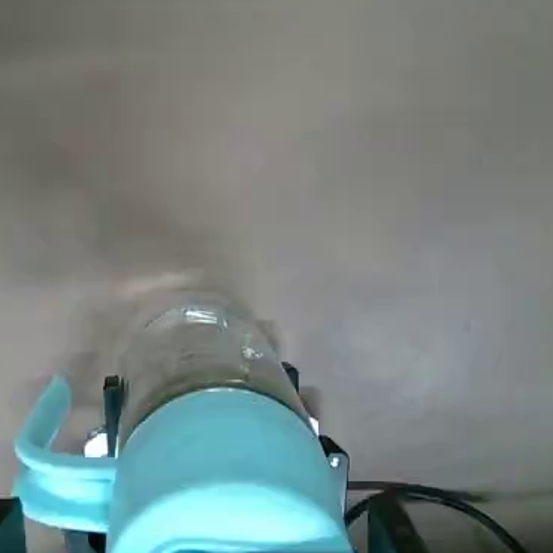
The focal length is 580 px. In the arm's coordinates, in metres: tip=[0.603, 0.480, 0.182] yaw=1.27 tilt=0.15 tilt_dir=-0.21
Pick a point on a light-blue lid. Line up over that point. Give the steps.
Light-blue lid: at (221, 522)
Spot straight below the gripper: (198, 501)
Gap right in the picture ≈ 0.007 m
Gap up in the picture ≈ 0.011 m (as if seen from straight overhead; perspective puts the point's pixel below the landing spot)
Picture right, in the arm's axes = (cos(yaw), sin(yaw)) = (cos(1.27), sin(1.27)) = (0.296, 0.955)
Picture up, in the arm's axes = (-sin(yaw), cos(yaw)) = (-0.955, 0.296)
Move = gap right × picture right + gap up × picture up = 0.007 × (0.296, 0.955) + 0.011 × (-0.955, 0.296) = (-0.008, 0.010) m
New position = tip + move = (0.603, 0.480) + (-0.008, 0.010) = (0.595, 0.490) m
Length of the move = √((-0.008)² + 0.010²) = 0.013 m
Already lined up (within 0.02 m)? 0.013 < 0.02, so yes
